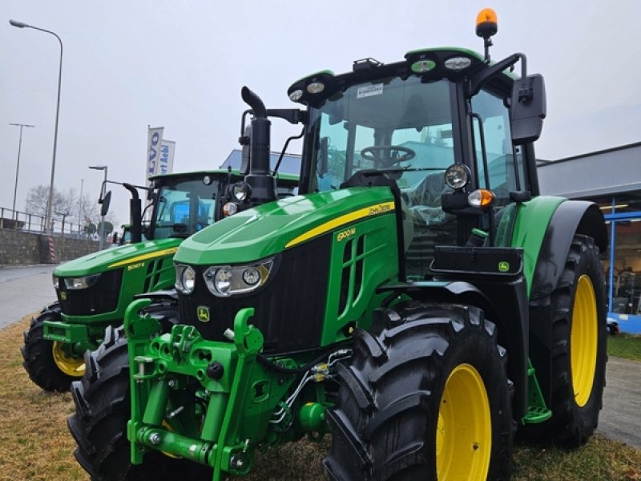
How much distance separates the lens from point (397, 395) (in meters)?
2.31

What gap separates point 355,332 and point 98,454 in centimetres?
147

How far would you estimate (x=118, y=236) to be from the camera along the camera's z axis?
40.9 ft

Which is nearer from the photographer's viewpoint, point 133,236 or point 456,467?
point 456,467

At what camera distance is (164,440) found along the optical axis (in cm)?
253

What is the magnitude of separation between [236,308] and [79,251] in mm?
34479

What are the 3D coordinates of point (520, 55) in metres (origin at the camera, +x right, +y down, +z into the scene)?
(1.12, -1.04, 3.18)

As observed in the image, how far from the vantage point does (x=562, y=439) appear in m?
3.85

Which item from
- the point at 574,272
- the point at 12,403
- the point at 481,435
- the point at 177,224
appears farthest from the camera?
the point at 177,224

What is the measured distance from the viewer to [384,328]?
2582 mm

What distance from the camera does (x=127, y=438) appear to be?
8.95ft

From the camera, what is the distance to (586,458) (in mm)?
3793

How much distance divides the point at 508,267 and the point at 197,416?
1.80 metres

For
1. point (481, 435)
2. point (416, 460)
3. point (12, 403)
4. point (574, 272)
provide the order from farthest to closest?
point (12, 403), point (574, 272), point (481, 435), point (416, 460)

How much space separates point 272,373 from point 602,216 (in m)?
3.20

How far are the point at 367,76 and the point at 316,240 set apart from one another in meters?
1.42

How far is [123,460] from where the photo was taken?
2.88m

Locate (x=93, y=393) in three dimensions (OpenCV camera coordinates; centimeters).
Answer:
(-119, 80, 298)

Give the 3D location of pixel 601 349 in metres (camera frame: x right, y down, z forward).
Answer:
(2.20, 0.85, 4.43)

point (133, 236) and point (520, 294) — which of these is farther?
point (133, 236)

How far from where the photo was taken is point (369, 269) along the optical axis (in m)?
3.04

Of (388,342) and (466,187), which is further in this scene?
(466,187)

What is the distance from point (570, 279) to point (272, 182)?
2093 mm
